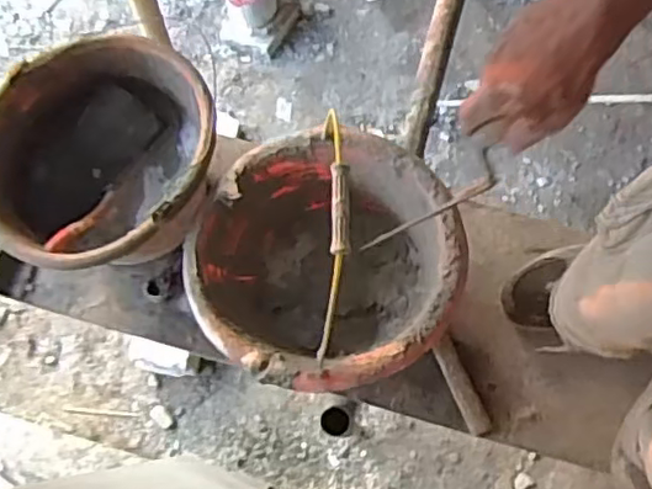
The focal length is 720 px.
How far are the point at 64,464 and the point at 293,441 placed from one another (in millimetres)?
756

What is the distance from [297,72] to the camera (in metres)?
2.86

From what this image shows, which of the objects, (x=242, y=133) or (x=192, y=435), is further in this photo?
(x=242, y=133)

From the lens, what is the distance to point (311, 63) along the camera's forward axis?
2876mm

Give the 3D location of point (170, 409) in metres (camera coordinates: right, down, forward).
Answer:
(-0.545, 0.580, 2.522)

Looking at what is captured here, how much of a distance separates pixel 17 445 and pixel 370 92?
1806 mm

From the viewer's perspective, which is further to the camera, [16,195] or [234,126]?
[234,126]

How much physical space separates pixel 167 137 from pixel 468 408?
515 mm

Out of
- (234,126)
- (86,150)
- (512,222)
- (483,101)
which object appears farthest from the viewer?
(234,126)

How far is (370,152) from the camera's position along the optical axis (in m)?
0.80

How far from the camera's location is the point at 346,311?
2.943ft

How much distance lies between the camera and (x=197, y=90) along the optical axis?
0.84 meters

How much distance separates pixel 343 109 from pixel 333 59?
8.37 inches

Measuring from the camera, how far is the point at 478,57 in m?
2.82

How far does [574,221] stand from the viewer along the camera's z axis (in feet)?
8.85

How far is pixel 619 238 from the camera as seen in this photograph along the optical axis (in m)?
0.57

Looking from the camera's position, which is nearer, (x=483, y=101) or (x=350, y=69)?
(x=483, y=101)

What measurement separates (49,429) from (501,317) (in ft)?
6.45

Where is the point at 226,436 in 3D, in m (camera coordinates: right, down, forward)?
(-0.338, 0.651, 2.433)

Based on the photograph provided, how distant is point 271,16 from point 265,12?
2.8 centimetres

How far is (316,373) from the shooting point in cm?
73.4

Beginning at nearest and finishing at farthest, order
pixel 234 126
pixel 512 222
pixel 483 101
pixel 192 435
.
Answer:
1. pixel 483 101
2. pixel 512 222
3. pixel 192 435
4. pixel 234 126

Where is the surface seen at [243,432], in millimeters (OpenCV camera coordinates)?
(-282, 643, 2450)
